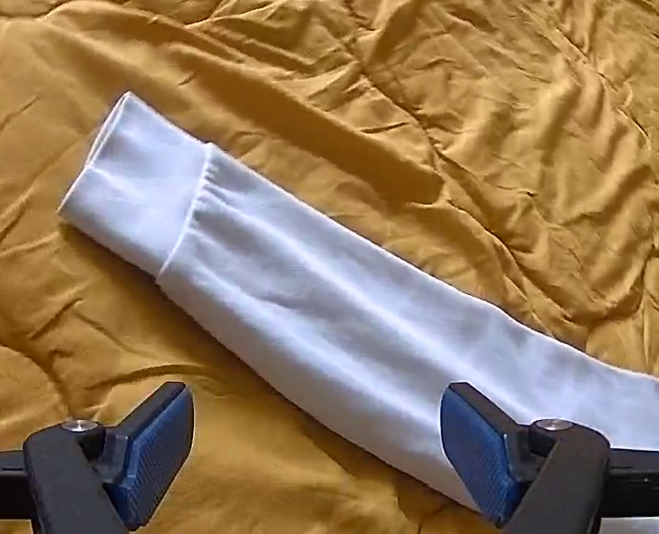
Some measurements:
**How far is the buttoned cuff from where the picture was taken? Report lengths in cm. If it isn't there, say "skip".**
skip

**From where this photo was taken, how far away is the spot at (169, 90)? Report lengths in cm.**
33.9 cm.

